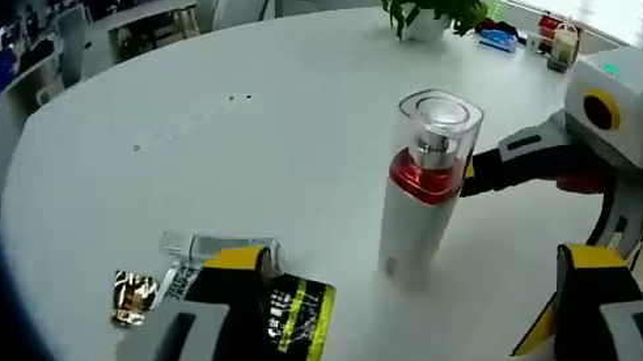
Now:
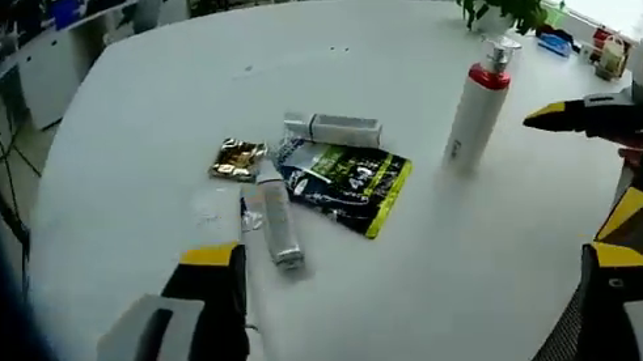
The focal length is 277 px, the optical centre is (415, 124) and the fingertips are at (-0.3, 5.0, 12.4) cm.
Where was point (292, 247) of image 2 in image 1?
out of view
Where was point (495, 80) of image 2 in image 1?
[433, 186]
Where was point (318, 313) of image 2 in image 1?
out of view
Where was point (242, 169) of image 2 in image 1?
[138, 314]
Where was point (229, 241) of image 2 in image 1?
out of view
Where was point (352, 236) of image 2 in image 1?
out of view
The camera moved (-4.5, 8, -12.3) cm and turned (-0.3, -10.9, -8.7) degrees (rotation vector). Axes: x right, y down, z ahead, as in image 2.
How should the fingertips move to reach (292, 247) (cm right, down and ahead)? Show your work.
Match in image 1: out of view, so can't triangulate
Estimated depth ≈ 18.4 cm
Right of the camera ≈ -9.5 cm
Down from the camera ≈ 9.6 cm
From the fingertips = (right, down, depth) - fingertips = (-9.5, 9.6, 18.4) - (-0.3, 5.0, 12.4) = (-9.2, 4.6, 6.0) cm
Would the fingertips close on that exact spot? no
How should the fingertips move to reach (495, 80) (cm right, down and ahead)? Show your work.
Match in image 1: (433, 186)
Lens distortion: small
With the camera's turn undone = (433, 186) rotated by (0.3, 10.9, 8.7) degrees = (477, 192)
Shift in y = 192 - 80 = 112 px
Pixels from centre = 192 - 124 = 68 px
Depth = (focal length * move down - pixels from centre * move ahead) / shift = (277 * 8 - 68 * (-12.3)) / 112 = (2216 - (-836.4)) / 112 = 3052.4 / 112 = 27.3 cm
Right of the camera ≈ 8.2 cm
Down from the camera ≈ -4.5 cm
From the fingertips = (right, down, depth) - fingertips = (8.2, -4.5, 27.3) - (-0.3, 5.0, 12.4) = (8.5, -9.5, 14.9) cm
Would the fingertips close on that exact spot? no
